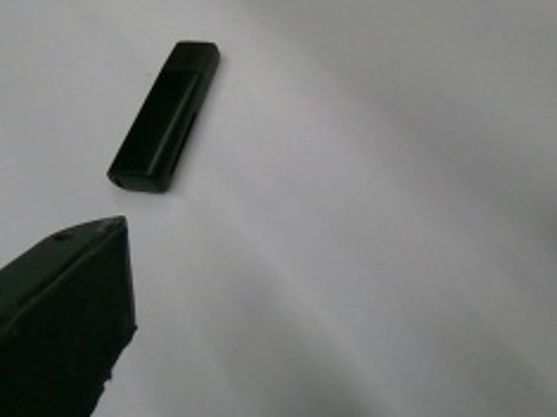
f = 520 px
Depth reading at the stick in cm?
~16.9 cm.
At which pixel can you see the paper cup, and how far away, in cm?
Can't see any paper cup.
